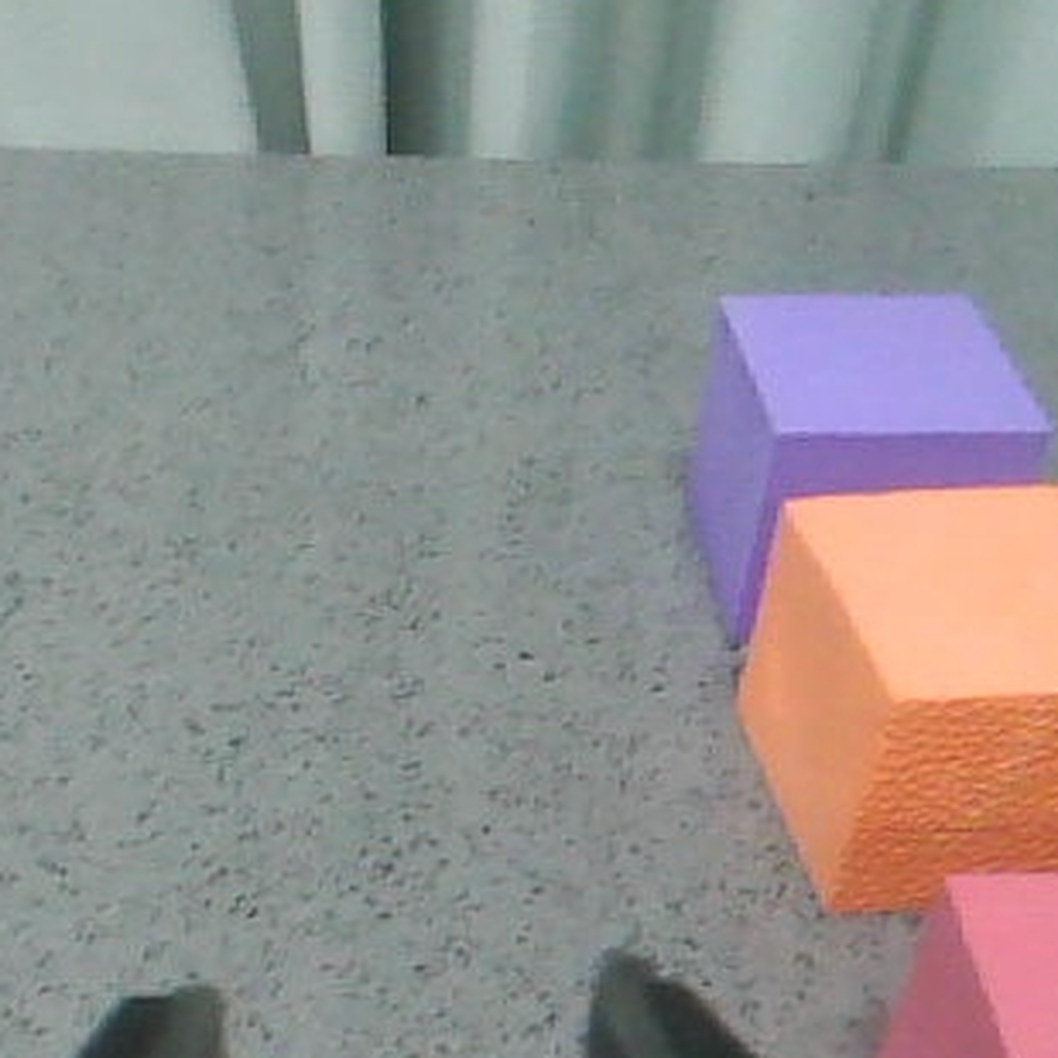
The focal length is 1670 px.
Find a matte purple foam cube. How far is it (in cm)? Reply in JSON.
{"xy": [844, 395], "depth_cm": 37.2}
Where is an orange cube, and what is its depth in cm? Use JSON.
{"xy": [963, 686], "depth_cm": 29.9}
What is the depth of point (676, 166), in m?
0.596
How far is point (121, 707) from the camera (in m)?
0.376
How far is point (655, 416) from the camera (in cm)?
47.3
